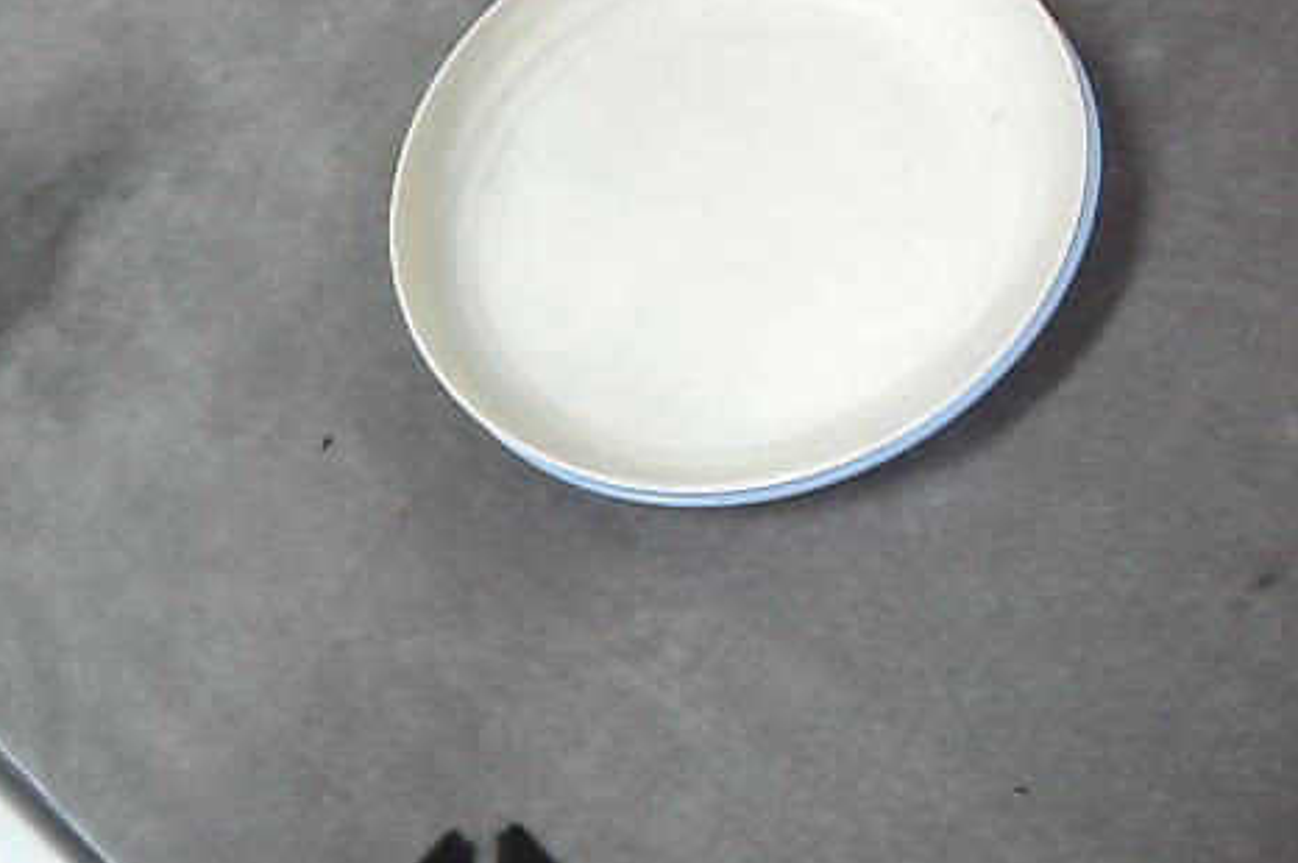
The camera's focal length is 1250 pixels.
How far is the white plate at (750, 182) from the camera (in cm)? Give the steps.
Real size ≈ 21.0 cm
Opposite edges: (394, 206), (1093, 206)
Apparent size = 1093 - 394 = 699 px
Distance from the camera = focal length × real size / apparent size = 1250 × 21.0 / 699 = 37.6 cm
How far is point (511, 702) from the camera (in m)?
0.374
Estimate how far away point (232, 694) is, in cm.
40.9
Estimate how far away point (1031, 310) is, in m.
0.329
